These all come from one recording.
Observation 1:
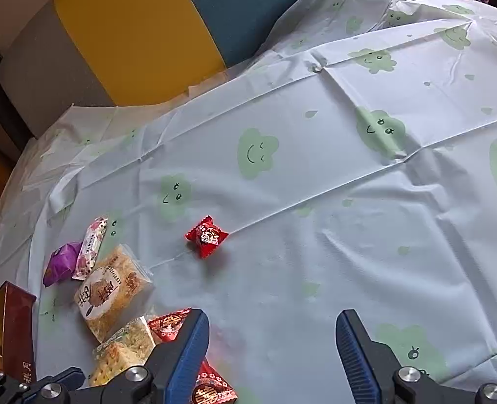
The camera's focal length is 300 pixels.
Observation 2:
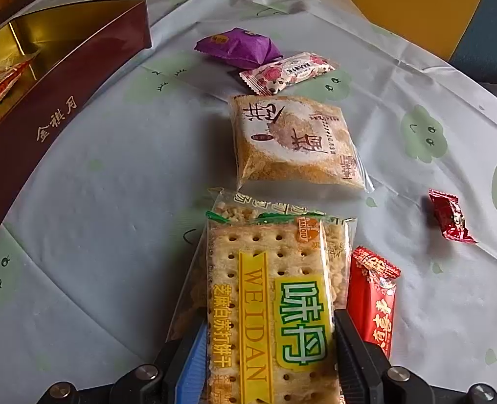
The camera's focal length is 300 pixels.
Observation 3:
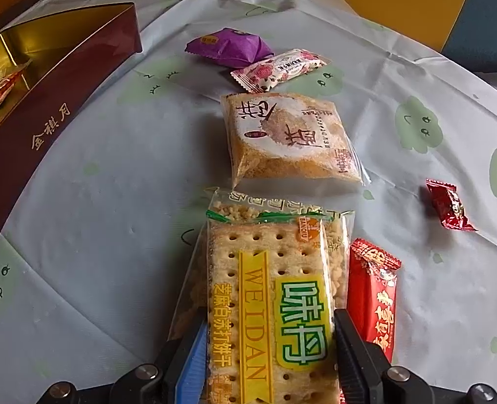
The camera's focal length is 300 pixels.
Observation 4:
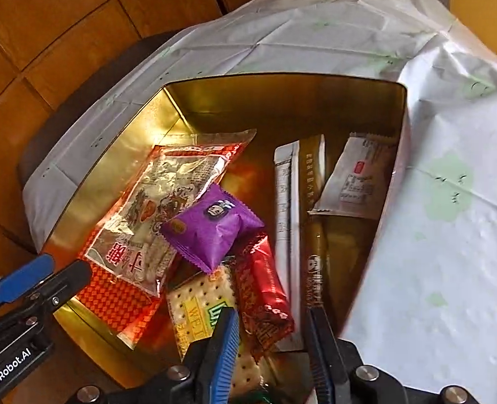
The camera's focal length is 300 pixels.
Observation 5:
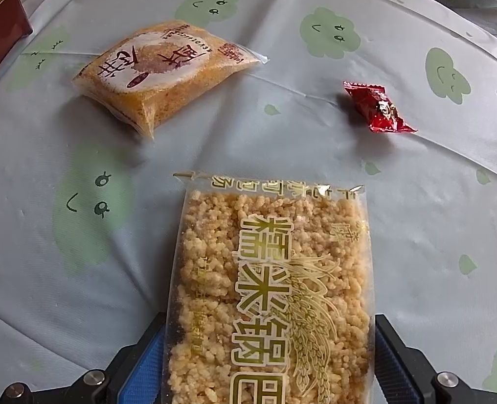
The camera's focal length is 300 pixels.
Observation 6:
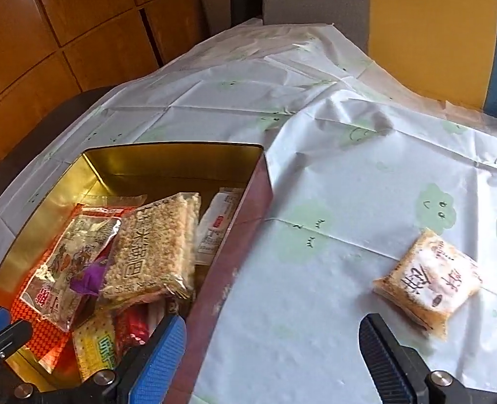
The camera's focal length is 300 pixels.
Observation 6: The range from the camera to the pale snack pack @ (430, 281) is 187 millimetres.
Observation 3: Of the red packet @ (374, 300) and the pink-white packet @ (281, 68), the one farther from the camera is the pink-white packet.
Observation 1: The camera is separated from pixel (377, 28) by 436 millimetres.
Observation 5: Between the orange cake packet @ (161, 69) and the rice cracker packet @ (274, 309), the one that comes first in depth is the rice cracker packet.
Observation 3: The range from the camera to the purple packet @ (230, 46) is 205 millimetres.
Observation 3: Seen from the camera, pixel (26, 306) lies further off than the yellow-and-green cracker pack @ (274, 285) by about 26 millimetres.
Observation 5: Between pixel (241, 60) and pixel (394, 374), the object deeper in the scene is pixel (241, 60).
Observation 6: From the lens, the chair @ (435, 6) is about 576 millimetres away.
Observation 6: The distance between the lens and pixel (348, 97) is 412 millimetres.
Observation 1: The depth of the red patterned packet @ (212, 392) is 171 millimetres.
